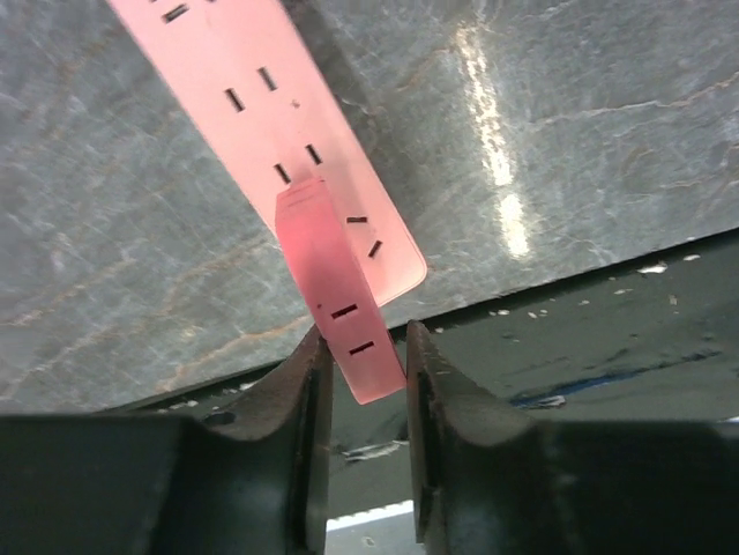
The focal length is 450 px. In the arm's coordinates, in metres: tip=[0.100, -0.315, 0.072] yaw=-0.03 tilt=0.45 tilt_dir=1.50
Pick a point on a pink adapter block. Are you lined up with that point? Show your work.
Pink adapter block: at (321, 260)
Spot straight below the gripper: (370, 335)
Offset right in the image ≈ -0.013 m
Offset up in the image ≈ 0.034 m
Image right, in the arm's axes = (cos(yaw), sin(yaw)) = (cos(-0.03), sin(-0.03)) = (1.000, -0.030)
Image up, in the arm's axes = (-sin(yaw), cos(yaw)) = (0.030, 1.000)
Move = offset right · image right + offset up · image up = -0.013 · (1.000, -0.030) + 0.034 · (0.030, 1.000) = (-0.012, 0.034) m
Target = tip + move = (0.100, -0.315) + (-0.012, 0.034) = (0.088, -0.281) m
Distance to move = √((-0.012)² + 0.034²) = 0.036 m
Lined up (within 0.02 m)? 0.036 ≥ 0.02, so no
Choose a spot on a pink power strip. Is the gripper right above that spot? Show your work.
Pink power strip: at (232, 58)
Spot straight below the gripper: (370, 335)
Offset right in the image ≈ -0.045 m
Offset up in the image ≈ 0.084 m
Image right, in the arm's axes = (cos(yaw), sin(yaw)) = (cos(-0.03), sin(-0.03)) = (1.000, -0.030)
Image up, in the arm's axes = (-sin(yaw), cos(yaw)) = (0.030, 1.000)
Move = offset right · image right + offset up · image up = -0.045 · (1.000, -0.030) + 0.084 · (0.030, 1.000) = (-0.042, 0.085) m
Target = tip + move = (0.100, -0.315) + (-0.042, 0.085) = (0.058, -0.230) m
Distance to move = √((-0.042)² + 0.085²) = 0.095 m
Lined up (within 0.02 m)? 0.095 ≥ 0.02, so no
